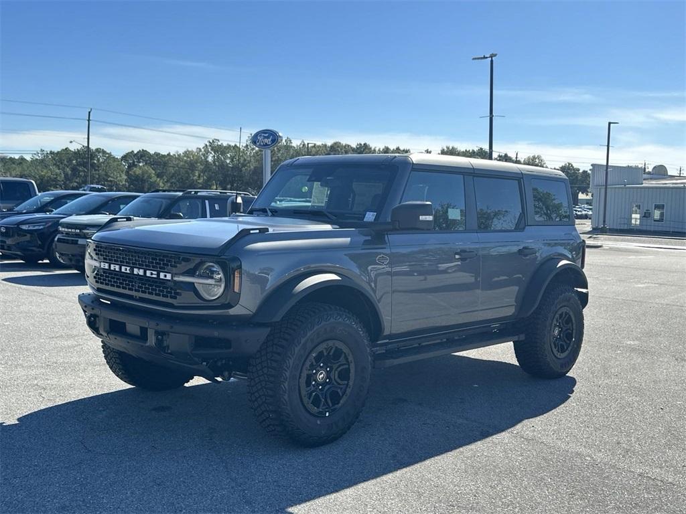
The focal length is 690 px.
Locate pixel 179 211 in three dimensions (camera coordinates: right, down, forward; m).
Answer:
(-3.00, -0.83, 12.62)

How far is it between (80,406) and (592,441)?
377 centimetres

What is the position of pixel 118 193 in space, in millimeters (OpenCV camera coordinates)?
(-5103, -1452, 15648)

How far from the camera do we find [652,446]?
474 centimetres

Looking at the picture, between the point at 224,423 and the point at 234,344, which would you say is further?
the point at 224,423

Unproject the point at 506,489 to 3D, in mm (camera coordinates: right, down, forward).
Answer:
(935, 1334, 3949)

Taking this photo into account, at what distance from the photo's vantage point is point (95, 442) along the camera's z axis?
4512 mm

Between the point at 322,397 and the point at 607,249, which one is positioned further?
the point at 607,249

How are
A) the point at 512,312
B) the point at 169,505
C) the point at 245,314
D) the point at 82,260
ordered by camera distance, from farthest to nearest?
the point at 82,260 > the point at 512,312 > the point at 245,314 > the point at 169,505

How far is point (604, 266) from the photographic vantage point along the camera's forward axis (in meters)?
19.8

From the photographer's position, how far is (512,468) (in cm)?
428

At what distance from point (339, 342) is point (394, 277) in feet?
2.40

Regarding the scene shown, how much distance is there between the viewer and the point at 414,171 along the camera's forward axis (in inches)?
218

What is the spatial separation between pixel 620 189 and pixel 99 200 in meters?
46.4

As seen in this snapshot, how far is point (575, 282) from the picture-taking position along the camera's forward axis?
698 centimetres

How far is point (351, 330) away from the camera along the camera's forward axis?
4.66 m

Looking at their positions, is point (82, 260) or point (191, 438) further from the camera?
point (82, 260)

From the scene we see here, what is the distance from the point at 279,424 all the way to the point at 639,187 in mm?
52639

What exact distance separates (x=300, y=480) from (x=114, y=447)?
130 centimetres

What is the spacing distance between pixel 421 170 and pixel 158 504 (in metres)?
3.25

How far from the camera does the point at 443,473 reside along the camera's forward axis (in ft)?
13.7

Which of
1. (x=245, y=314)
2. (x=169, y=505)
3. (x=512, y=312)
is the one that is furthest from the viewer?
(x=512, y=312)

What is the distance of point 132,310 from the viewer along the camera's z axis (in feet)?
15.1
